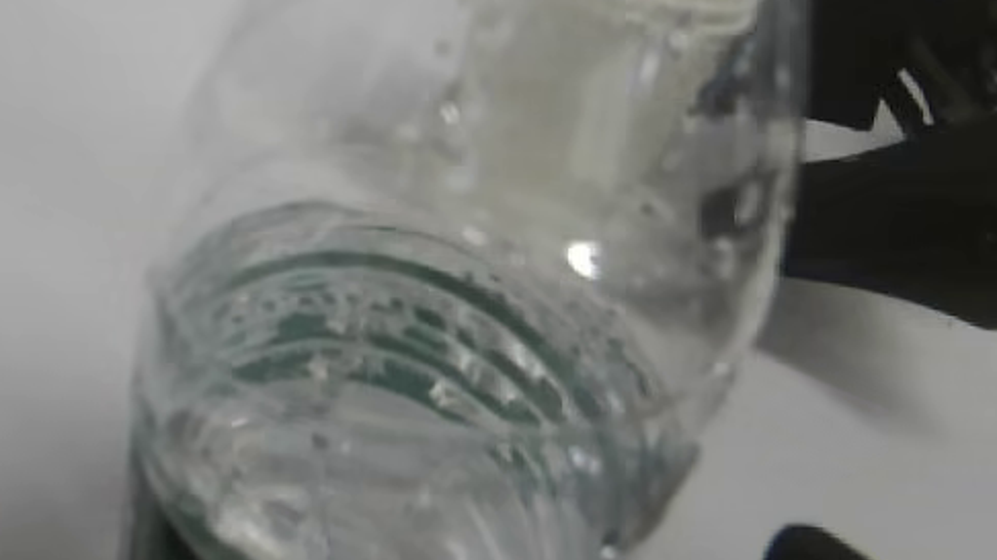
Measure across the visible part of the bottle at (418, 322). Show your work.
Real size ≈ 14.6 cm
Edge pixels: (148, 285), (733, 366)
Size in the image = √((733 − 148)² + (366 − 285)²) = 591 px
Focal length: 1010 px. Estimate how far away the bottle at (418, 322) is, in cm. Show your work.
Depth = focal length × real size / size in the image = 1010 × 14.6 / 591 = 25.0 cm
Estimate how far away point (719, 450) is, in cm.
23.3
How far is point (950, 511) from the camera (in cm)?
23.4
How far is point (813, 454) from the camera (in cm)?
23.9
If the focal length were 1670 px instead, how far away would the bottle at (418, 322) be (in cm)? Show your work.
Depth = focal length × real size / size in the image = 1670 × 14.6 / 591 = 41.3 cm
